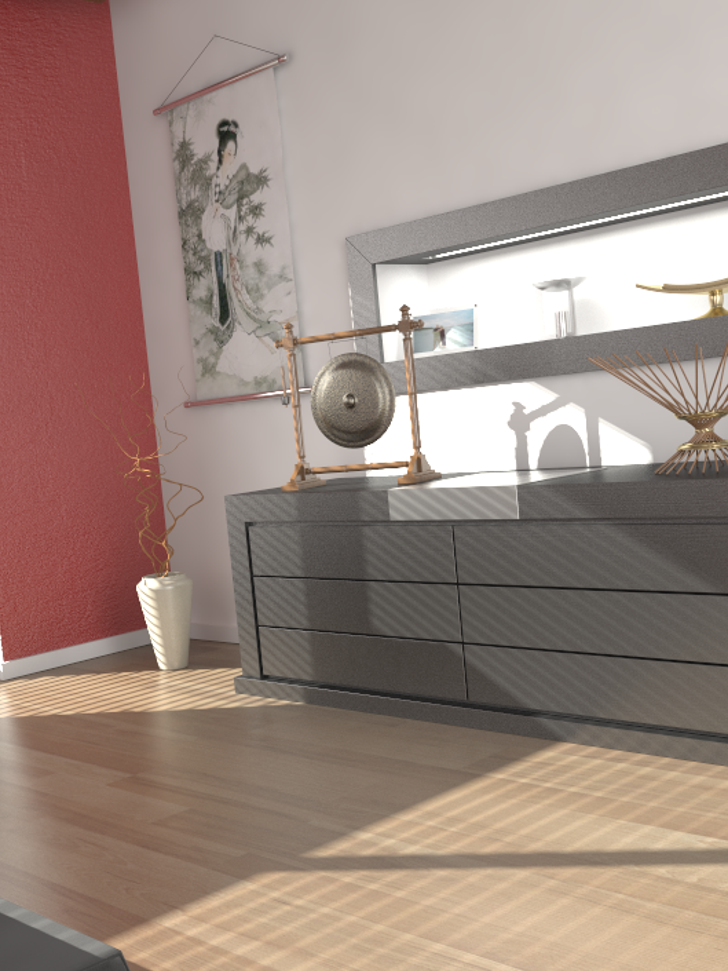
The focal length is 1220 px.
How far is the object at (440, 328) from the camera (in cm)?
381.8
